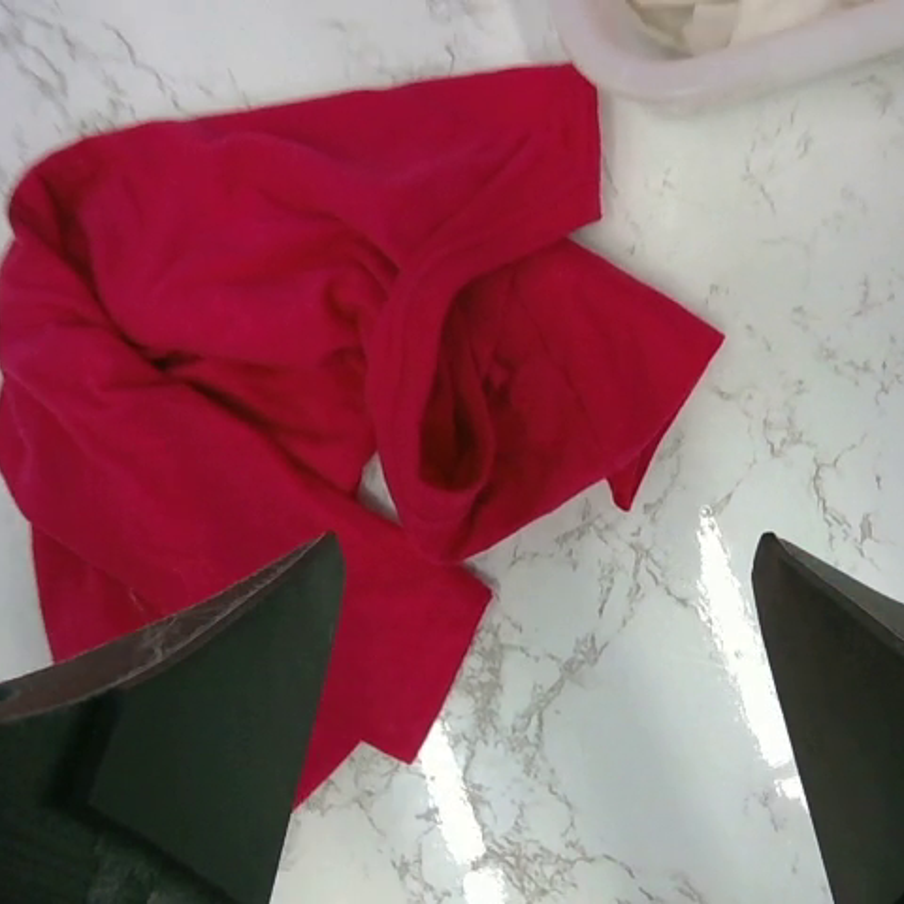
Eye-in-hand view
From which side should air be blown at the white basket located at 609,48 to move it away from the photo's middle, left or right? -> Left.
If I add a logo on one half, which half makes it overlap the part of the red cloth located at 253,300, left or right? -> Left.
